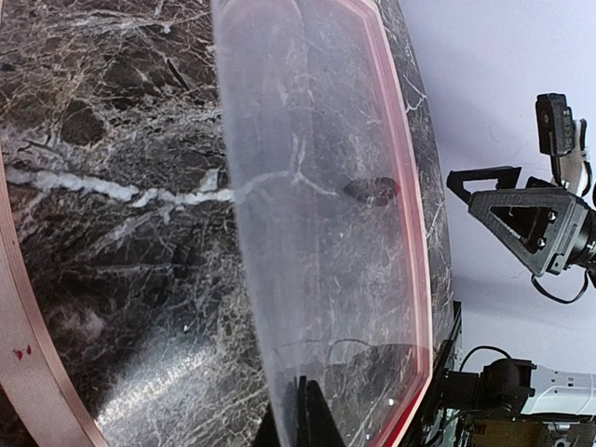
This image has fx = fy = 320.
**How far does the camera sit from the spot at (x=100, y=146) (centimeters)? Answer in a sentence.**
Measured from the camera, the spot at (x=100, y=146) is 10 centimeters away.

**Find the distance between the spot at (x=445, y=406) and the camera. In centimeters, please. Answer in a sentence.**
Seen from the camera, the spot at (x=445, y=406) lies at a depth of 40 centimeters.

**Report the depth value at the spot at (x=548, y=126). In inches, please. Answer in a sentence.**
In camera coordinates, the spot at (x=548, y=126) has a depth of 8 inches.

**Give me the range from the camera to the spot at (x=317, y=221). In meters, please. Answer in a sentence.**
Relative to the camera, the spot at (x=317, y=221) sits at a depth of 0.19 meters.

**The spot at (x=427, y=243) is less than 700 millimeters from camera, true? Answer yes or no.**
Yes.

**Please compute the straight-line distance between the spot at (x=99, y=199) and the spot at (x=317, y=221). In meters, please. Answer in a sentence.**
The straight-line distance between the spot at (x=99, y=199) and the spot at (x=317, y=221) is 0.13 meters.

